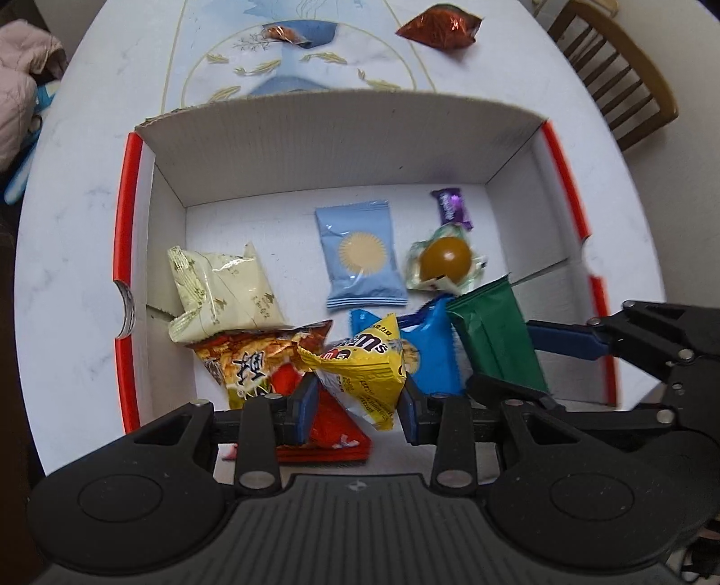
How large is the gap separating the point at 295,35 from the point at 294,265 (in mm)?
287

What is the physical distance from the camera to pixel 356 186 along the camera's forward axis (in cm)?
27.3

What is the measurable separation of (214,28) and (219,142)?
0.934ft

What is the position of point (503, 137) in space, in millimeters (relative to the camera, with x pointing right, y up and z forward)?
(113, 125, 220)

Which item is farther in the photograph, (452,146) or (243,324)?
(452,146)

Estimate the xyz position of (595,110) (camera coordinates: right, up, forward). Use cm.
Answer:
(37.2, 29.7, 36.4)

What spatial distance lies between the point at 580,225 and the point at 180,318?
26.4 centimetres

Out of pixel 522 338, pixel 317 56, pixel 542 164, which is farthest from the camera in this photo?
pixel 317 56

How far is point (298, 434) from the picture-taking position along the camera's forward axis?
0.326ft

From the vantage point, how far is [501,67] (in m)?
0.34

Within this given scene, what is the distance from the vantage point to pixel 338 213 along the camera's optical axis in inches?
10.29

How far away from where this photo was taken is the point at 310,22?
12.38 inches

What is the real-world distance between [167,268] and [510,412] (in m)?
0.21

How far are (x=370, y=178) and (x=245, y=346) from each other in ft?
0.55

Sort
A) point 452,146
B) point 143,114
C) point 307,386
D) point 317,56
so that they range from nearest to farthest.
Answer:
point 307,386 → point 452,146 → point 143,114 → point 317,56

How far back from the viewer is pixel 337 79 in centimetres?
29.9

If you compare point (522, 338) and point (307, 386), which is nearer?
point (307, 386)

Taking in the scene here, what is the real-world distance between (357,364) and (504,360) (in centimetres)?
9.2

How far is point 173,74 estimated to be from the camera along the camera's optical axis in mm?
275

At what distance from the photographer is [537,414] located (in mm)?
87

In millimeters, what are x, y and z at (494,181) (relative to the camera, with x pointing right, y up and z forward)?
(127, 109, 280)

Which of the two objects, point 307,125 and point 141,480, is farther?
point 307,125

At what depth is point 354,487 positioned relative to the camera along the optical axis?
0.06 m
